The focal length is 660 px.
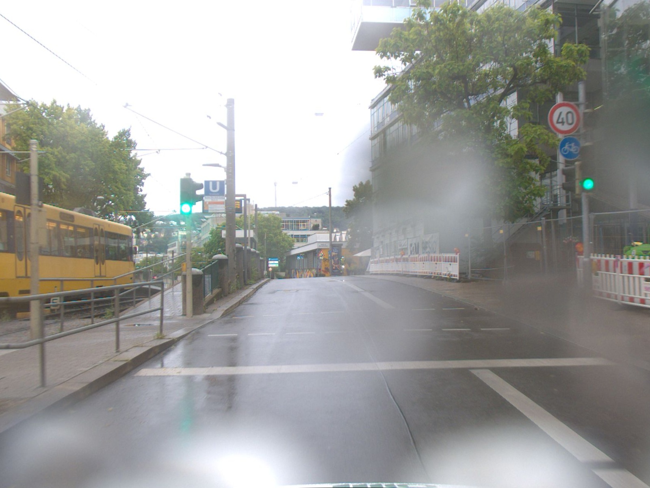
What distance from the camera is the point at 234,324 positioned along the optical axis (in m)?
13.3

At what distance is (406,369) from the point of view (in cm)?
803

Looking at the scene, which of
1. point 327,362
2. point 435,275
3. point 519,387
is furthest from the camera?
point 435,275

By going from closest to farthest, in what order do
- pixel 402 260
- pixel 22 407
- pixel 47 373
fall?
pixel 22 407, pixel 47 373, pixel 402 260

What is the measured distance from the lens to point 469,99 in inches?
1218

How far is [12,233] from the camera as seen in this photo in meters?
19.9

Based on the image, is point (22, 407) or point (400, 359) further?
point (400, 359)

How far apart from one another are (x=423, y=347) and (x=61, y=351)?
5.29 metres

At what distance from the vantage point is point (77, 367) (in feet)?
26.3

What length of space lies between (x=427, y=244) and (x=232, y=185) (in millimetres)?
11742

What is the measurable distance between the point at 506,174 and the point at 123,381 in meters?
21.8

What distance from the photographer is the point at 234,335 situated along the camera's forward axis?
1171cm

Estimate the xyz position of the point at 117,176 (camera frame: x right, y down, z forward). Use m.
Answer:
(-20.30, -6.28, 64.97)

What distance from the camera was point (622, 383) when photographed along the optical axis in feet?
23.3

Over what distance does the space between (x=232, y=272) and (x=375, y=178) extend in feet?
175

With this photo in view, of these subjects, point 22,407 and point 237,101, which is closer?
point 22,407

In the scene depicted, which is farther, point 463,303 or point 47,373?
point 463,303

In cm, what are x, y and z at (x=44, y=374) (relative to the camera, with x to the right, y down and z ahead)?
(-287, 127, 685)

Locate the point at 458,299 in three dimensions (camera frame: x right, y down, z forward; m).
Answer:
(3.61, 1.42, 17.59)

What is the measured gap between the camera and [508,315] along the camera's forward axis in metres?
13.3

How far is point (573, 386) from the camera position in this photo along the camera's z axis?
23.0 ft

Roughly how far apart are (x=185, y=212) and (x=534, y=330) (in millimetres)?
8176

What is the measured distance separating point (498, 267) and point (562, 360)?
1900 cm
